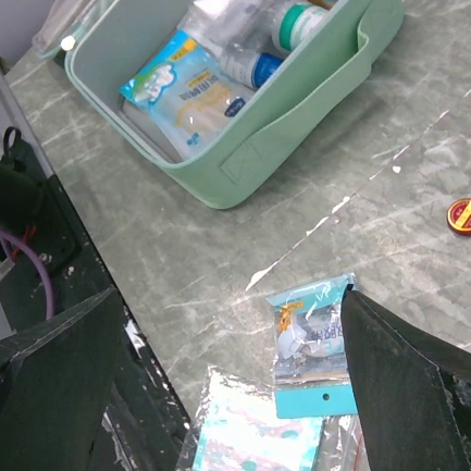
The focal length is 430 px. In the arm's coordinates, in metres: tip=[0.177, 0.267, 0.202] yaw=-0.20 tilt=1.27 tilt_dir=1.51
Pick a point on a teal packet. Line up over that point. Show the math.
Teal packet: pixel (311, 376)
Spot straight below the gripper: (348, 356)
Offset right in the image ≈ -0.027 m
Offset up in the image ≈ -0.014 m
Image right, in the arm's axes = (cos(yaw), sin(yaw)) = (cos(-0.20), sin(-0.20)) = (0.980, -0.199)
Image up, in the arm's axes = (-sin(yaw), cos(yaw)) = (0.199, 0.980)
Move = offset right · image right + offset up · image up = -0.027 · (0.980, -0.199) + (-0.014) · (0.199, 0.980) = (-0.029, -0.008) m
New position = tip + move = (0.177, 0.267) + (-0.029, -0.008) = (0.148, 0.259) m
Distance to move = √((-0.029)² + (-0.008)²) = 0.030 m
Already lined up (within 0.02 m)? 0.030 ≥ 0.02, so no
